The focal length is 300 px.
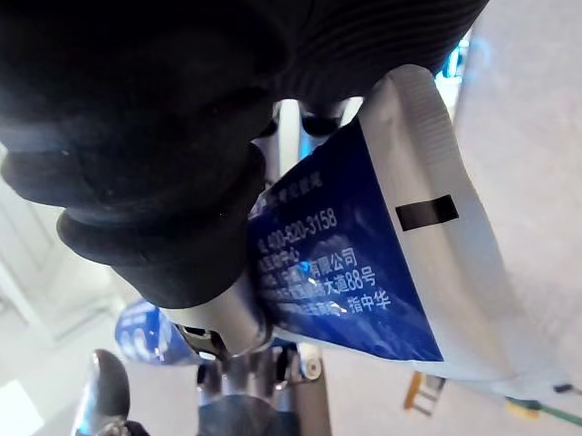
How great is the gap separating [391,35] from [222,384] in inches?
7.26

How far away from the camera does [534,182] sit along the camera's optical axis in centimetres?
40.3

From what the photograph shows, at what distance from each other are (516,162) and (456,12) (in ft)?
1.430

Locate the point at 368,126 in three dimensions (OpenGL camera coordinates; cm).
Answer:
(1.9, 2.2, -7.2)

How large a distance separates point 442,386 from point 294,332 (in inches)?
27.42

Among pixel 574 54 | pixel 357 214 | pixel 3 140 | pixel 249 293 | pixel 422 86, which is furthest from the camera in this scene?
pixel 574 54

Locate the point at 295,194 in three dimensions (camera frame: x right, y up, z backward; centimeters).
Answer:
(0.2, 0.8, -10.0)

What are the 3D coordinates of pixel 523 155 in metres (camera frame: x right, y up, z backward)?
(0.306, 0.083, -0.398)

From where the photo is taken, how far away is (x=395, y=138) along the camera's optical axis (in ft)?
0.233

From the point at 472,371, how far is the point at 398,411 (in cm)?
86.8

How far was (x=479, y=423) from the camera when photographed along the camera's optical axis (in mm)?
644

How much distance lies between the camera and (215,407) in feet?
0.556

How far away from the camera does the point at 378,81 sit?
7.5 centimetres

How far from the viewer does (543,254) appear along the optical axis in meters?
0.432

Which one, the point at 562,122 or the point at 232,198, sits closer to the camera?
the point at 232,198

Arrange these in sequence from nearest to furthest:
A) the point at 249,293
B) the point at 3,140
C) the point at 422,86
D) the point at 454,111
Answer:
the point at 3,140 → the point at 422,86 → the point at 249,293 → the point at 454,111

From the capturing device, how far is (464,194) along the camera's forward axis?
0.075 meters

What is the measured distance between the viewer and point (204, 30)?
0.044m

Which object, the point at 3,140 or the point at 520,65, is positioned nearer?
the point at 3,140

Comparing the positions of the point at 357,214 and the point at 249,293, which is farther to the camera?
the point at 249,293

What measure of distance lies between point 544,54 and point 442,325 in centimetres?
42.2

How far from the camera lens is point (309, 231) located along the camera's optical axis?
105 mm

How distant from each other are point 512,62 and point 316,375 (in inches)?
16.50
